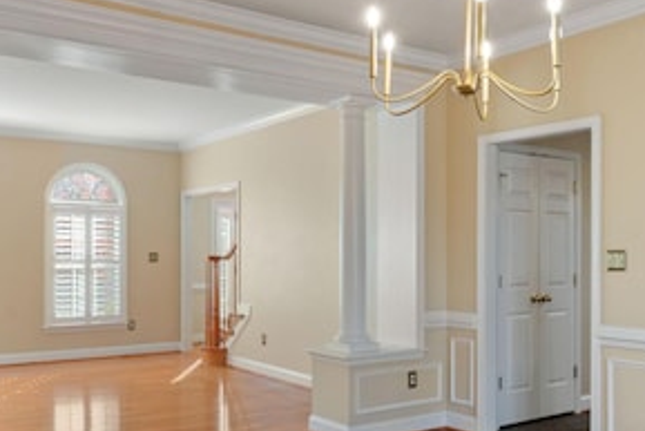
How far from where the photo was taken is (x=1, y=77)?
5.88 metres

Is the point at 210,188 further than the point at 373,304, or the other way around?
the point at 210,188

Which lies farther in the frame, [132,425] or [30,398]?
[30,398]

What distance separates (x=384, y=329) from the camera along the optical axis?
539cm

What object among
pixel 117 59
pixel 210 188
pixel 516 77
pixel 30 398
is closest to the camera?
pixel 117 59

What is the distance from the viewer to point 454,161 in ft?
17.2

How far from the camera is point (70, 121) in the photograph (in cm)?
778

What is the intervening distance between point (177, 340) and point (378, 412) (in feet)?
16.2

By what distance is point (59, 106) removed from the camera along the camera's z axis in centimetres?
698

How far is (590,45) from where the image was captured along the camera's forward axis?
14.5ft

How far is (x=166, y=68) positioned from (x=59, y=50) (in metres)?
0.61

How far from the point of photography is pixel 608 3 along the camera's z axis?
4.23m

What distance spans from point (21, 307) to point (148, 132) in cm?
257

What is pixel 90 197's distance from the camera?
8.74 meters

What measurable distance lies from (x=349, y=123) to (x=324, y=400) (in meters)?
2.01

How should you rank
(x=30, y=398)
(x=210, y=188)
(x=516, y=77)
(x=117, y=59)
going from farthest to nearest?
(x=210, y=188)
(x=30, y=398)
(x=516, y=77)
(x=117, y=59)

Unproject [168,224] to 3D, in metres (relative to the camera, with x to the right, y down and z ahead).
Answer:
(-2.07, 0.14, 9.26)

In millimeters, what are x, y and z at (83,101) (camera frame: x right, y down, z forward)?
(-2316, -1084, 6769)

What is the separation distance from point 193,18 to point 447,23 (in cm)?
160

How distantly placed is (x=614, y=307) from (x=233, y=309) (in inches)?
211

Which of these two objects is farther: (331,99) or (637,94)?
(331,99)

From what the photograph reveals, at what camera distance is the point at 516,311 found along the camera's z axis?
524 cm

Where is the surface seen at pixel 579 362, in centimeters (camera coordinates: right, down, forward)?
(212, 123, 576)
